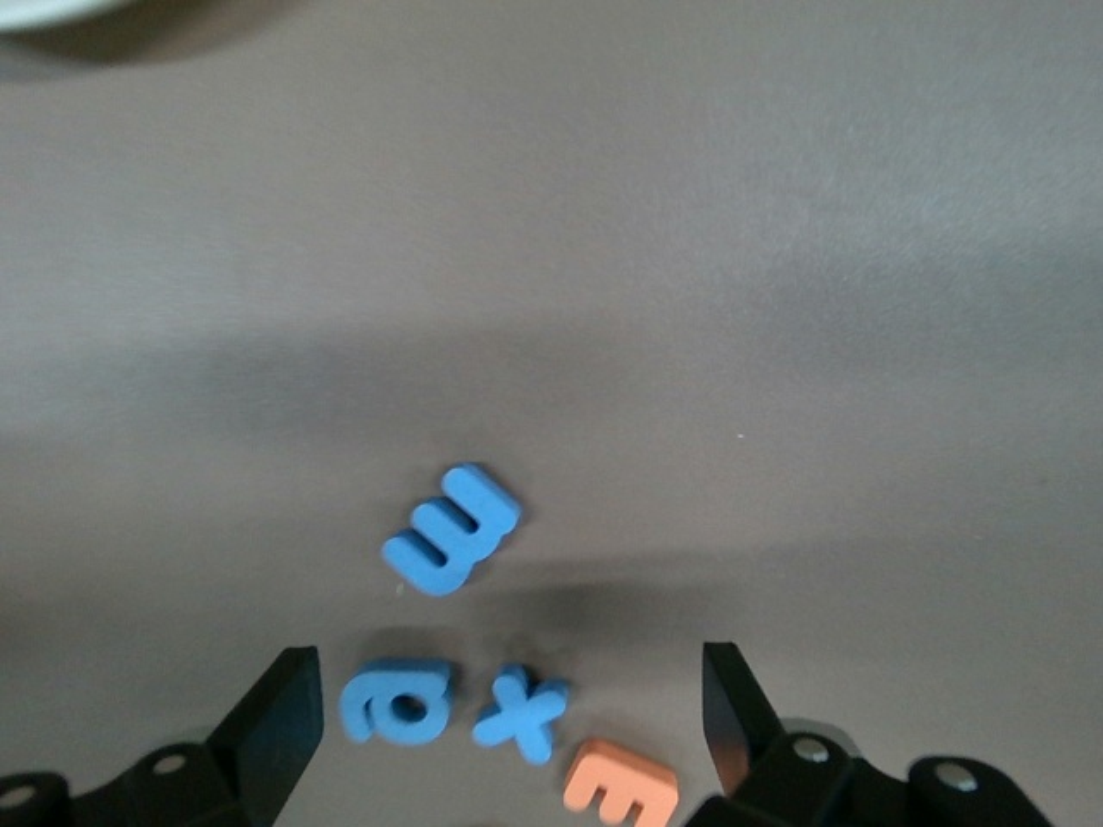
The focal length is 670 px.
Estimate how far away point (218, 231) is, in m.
0.186
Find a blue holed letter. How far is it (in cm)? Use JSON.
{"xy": [397, 698], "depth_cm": 20.1}
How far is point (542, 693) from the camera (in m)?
0.194
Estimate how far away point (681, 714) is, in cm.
19.9
